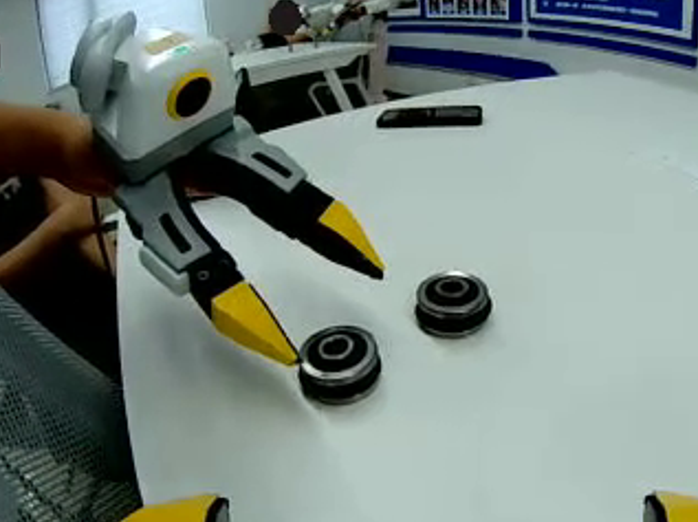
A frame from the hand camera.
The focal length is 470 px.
**Question:** The spot at (x=492, y=322) — depth? Roughly is fine.
**Answer:** 26 cm

**Question:** The spot at (x=544, y=16) — depth? Roughly is fine.
**Answer:** 230 cm

**Question:** The spot at (x=509, y=40) — depth? Roughly is fine.
**Answer:** 262 cm

**Question:** The spot at (x=373, y=261) — depth? Roughly is fine.
**Answer:** 25 cm

**Question:** The spot at (x=276, y=155) — depth? Roughly is fine.
**Answer:** 26 cm

**Question:** The spot at (x=263, y=276) — depth? Roughly is fine.
**Answer:** 35 cm

**Question:** Between the spot at (x=373, y=261) and the spot at (x=544, y=16), how far is it? Roughly is fine.
**Answer:** 274 cm

**Question:** Say how far the spot at (x=509, y=40) is from the spot at (x=263, y=276). Roughly is fine.
**Answer:** 288 cm

